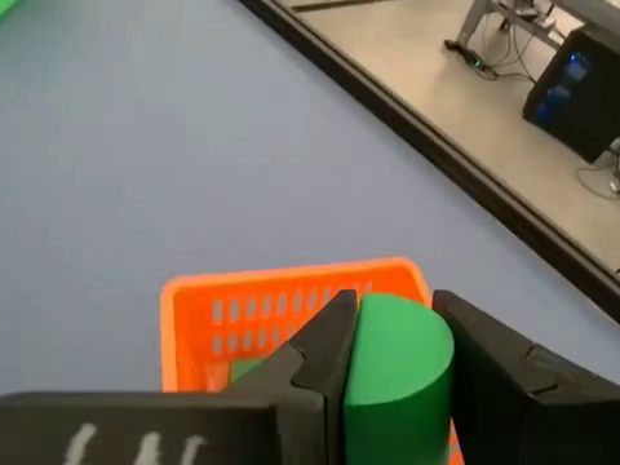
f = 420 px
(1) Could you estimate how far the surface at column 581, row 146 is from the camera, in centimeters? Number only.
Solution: 205
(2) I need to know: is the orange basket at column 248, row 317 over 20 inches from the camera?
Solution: no
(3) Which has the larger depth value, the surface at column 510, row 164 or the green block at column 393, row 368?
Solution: surface at column 510, row 164
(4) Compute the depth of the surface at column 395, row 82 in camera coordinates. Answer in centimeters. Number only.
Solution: 207
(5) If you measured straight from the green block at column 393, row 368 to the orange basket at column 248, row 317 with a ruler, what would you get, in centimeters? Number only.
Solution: 12
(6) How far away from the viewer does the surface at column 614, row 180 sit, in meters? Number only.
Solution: 2.01
